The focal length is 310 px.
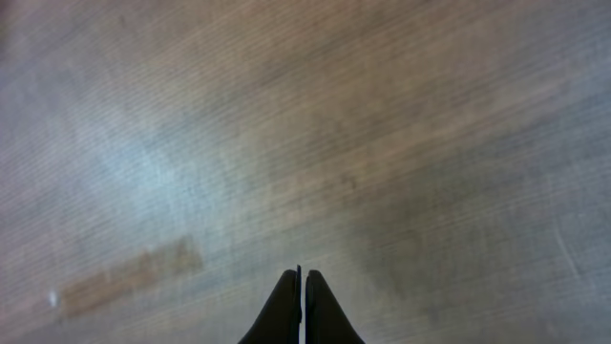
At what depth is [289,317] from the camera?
0.07 m

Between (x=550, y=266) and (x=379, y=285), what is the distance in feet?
0.20

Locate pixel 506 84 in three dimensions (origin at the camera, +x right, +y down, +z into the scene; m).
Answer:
(0.073, -0.031, 0.109)

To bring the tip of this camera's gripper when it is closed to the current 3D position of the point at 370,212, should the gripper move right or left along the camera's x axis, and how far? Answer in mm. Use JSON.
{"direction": "right", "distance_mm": 27}

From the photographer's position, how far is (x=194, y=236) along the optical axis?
138mm

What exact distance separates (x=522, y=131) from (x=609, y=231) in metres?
0.05

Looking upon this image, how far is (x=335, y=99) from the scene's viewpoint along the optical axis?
0.12 meters

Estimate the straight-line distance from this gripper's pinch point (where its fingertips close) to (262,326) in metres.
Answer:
0.04

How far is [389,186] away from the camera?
0.394ft

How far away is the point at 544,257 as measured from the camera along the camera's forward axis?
0.11 meters

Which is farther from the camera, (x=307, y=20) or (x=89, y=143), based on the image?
(x=89, y=143)

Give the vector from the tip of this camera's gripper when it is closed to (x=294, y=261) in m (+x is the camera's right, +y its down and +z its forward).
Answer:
(-0.003, 0.003, 0.035)

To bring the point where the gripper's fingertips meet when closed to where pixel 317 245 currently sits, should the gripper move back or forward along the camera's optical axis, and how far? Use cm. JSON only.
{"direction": "forward", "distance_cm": 3.3}

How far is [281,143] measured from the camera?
0.414 ft

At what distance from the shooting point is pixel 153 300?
5.71 inches

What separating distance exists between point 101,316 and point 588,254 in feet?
0.69

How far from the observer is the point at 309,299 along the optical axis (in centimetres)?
7.3

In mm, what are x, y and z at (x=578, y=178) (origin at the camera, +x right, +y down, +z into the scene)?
(97, 3, 108)

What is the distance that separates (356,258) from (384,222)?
0.061ft

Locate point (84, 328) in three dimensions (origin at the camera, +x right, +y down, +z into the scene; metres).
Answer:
(-0.110, 0.079, 0.154)

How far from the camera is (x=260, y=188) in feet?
0.43

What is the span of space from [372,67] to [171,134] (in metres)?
0.09

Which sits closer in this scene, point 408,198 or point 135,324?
point 408,198

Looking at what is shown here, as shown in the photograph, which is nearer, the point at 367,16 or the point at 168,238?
the point at 367,16

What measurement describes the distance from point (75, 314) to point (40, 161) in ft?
0.26
